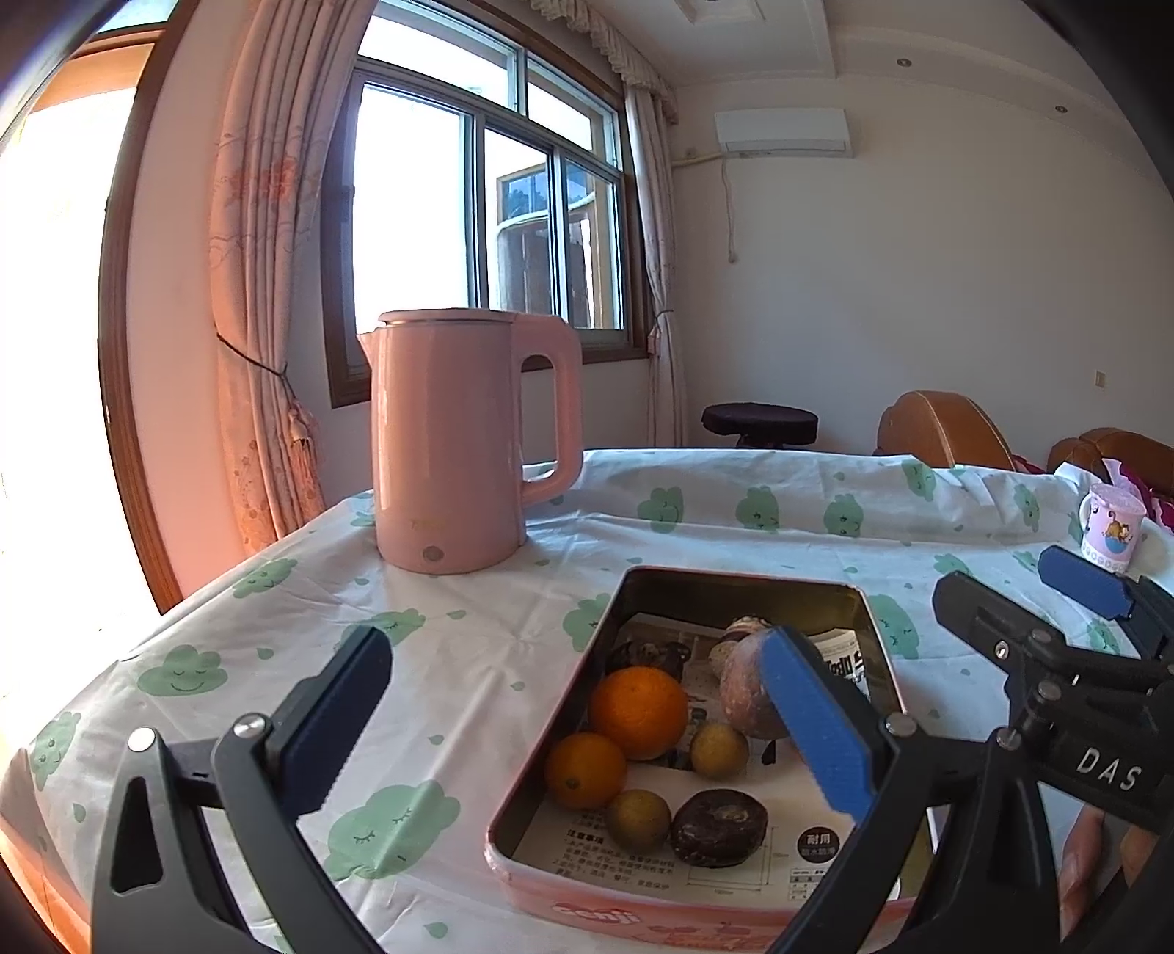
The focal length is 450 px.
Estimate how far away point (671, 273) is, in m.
2.124
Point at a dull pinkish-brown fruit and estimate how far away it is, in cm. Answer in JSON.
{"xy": [745, 690], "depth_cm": 15.9}
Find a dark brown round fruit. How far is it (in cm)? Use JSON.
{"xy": [720, 826], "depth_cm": 12.3}
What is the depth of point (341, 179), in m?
0.778
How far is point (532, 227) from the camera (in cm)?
159.4
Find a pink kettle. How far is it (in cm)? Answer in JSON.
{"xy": [456, 448], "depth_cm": 34.3}
